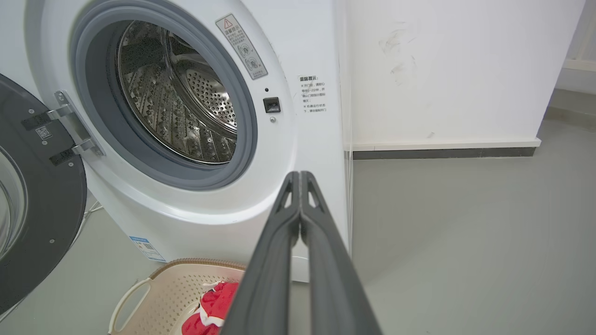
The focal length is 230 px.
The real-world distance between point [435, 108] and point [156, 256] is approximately 104.6 cm.
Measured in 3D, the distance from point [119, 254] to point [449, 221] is 109.5 cm.
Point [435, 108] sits 81.4 cm from the camera.
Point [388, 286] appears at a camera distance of 54.9 cm.
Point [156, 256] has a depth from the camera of 66.9 cm.
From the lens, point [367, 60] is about 78.5 cm away.
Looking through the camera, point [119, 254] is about 78.5 cm away.
